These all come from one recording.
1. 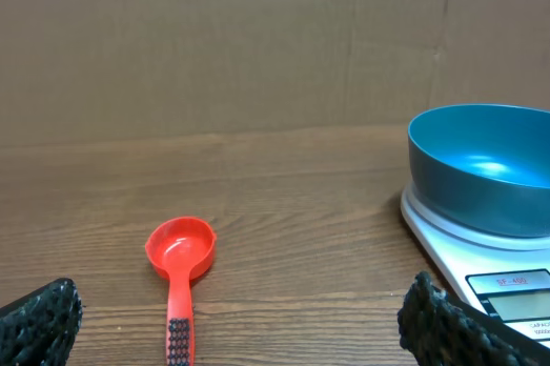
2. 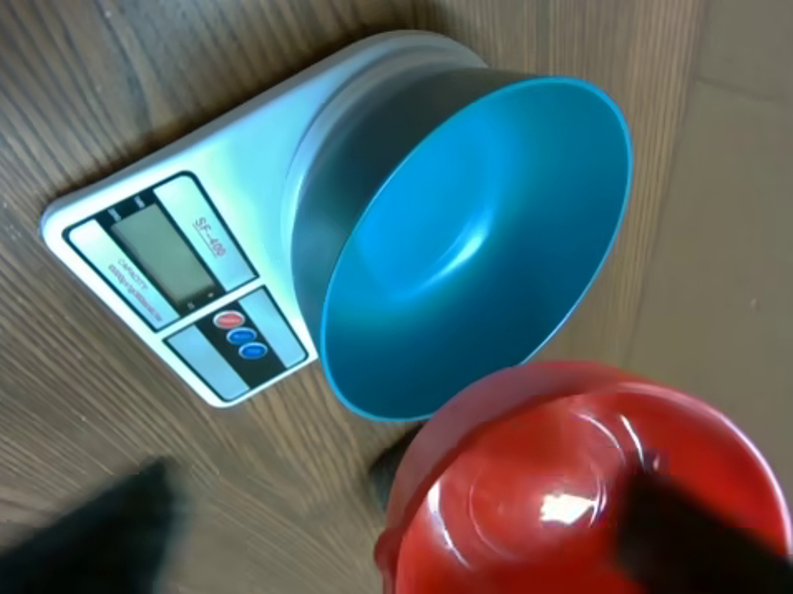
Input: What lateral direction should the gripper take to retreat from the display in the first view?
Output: left
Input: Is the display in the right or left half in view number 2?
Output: left
